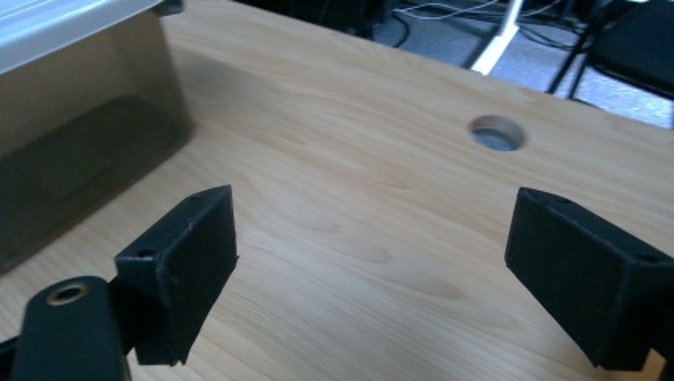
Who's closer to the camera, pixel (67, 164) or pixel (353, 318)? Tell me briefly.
Pixel (353, 318).
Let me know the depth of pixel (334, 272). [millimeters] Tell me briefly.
Looks like 229 millimetres.
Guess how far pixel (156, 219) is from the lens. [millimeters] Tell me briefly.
Around 258 millimetres.
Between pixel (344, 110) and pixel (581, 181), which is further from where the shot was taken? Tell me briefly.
Pixel (344, 110), it's more distant.
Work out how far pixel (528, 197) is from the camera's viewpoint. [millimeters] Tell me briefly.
I'd say 88 millimetres.
